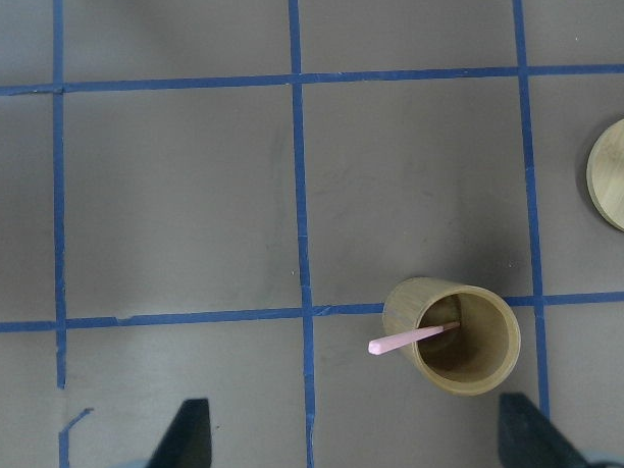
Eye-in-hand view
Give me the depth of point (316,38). Point (316,38) has a depth from the camera of 49.1 centimetres.
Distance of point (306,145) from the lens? The distance between the camera and point (306,145) comes out to 48.6 centimetres.
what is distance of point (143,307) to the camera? Point (143,307) appears at a camera distance of 47.6 centimetres.
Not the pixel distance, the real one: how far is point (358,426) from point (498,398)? The direct distance between point (358,426) and point (498,398) works out to 14.6 centimetres.
